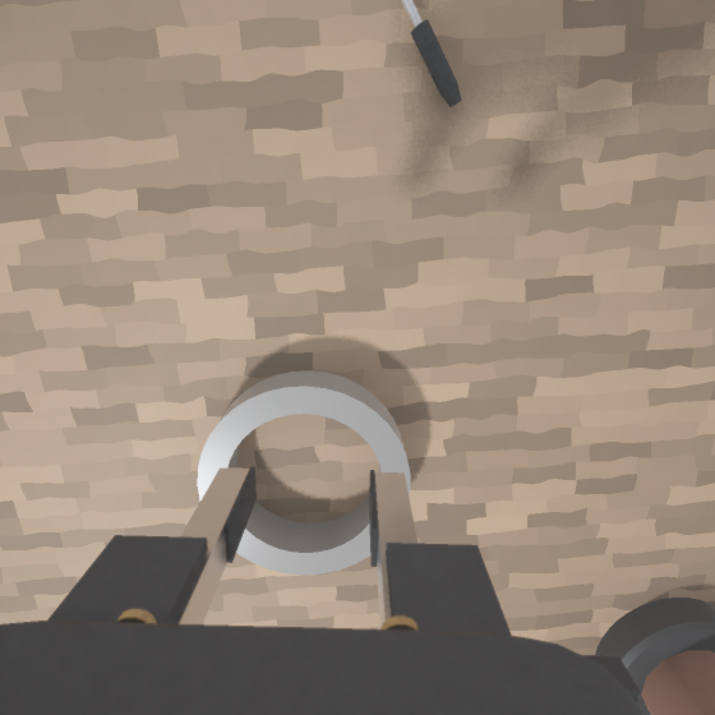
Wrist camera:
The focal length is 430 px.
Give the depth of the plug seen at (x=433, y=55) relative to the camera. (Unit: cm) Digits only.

17.6

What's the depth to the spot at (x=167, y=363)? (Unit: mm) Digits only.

215

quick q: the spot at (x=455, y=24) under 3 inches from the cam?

No.

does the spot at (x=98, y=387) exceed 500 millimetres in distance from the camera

No.

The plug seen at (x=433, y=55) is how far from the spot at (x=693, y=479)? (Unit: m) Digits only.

0.256

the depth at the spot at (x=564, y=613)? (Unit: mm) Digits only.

264

